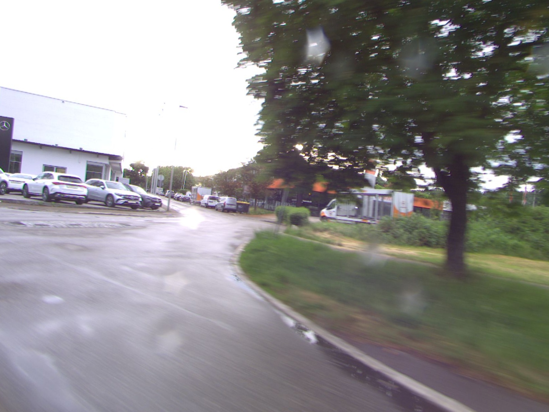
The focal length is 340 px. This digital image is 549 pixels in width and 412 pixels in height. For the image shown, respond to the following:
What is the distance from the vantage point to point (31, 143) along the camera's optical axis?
43.8 meters

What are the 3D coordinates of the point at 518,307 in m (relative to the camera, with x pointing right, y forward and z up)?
(4.28, 5.64, -1.70)

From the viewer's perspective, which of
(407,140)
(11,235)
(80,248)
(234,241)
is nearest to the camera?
(407,140)

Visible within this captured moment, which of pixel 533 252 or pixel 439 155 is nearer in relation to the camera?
pixel 439 155

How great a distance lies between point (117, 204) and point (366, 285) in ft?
61.3

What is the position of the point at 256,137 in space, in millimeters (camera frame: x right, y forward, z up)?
(-428, 8577, 1658)

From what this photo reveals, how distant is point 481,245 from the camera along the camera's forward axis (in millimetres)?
20414

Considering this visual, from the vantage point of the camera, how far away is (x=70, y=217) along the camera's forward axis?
15.6 meters

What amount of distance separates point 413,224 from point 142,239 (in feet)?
52.2

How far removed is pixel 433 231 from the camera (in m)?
20.1

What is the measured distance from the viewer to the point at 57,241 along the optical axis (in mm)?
9078

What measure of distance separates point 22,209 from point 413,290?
17958 mm

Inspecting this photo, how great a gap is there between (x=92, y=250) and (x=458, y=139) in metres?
8.07

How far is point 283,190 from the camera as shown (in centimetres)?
960

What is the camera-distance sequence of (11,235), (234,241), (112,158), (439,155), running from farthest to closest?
1. (112,158)
2. (234,241)
3. (11,235)
4. (439,155)

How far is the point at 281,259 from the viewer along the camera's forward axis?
28.2 feet

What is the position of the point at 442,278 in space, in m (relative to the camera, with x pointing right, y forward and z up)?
(3.99, 7.78, -1.66)

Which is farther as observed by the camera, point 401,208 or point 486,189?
point 401,208

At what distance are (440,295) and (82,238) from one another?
941 cm

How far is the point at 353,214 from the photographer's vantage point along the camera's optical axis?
28.1 meters

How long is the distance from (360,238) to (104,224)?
481 inches

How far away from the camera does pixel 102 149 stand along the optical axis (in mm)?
46788
